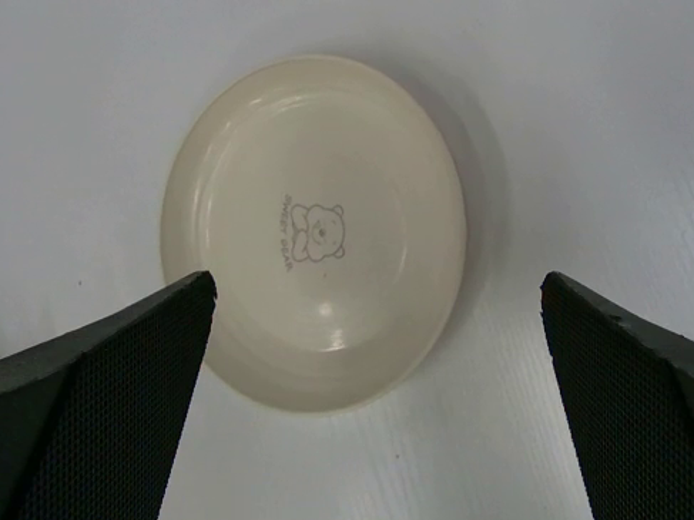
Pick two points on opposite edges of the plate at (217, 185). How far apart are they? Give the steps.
Physical size ≈ 19.3 cm
Edges: (240, 80), (391, 387)
Apparent size = √((391 - 240)² + (387 - 80)²) = 342 px
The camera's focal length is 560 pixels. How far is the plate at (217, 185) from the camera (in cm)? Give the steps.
Depth = focal length · physical size / apparent size = 560 · 19.3 / 342 = 31.6 cm
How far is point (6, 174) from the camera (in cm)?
45.3
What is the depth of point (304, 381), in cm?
31.6
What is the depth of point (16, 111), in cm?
45.2
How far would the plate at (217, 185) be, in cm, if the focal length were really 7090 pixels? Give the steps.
Depth = focal length · physical size / apparent size = 7090 · 19.3 / 342 = 400.1 cm
